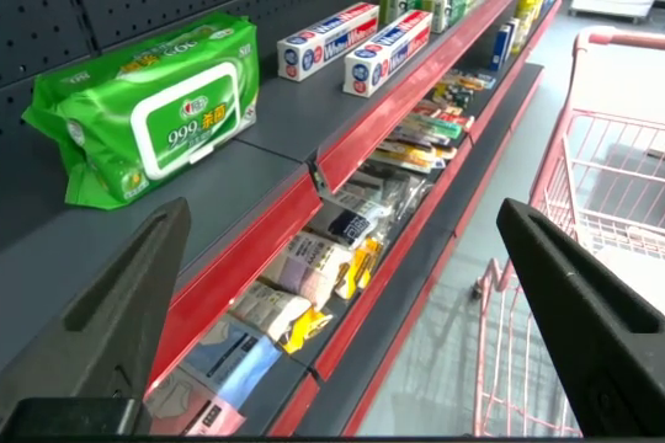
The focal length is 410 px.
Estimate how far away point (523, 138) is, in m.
1.973
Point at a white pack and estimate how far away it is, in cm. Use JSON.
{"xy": [374, 60], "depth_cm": 45.2}
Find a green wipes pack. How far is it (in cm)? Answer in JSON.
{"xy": [139, 110], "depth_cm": 30.5}
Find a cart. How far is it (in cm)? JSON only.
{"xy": [621, 186], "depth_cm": 172.7}
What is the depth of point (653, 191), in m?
1.710
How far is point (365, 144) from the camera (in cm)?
44.4
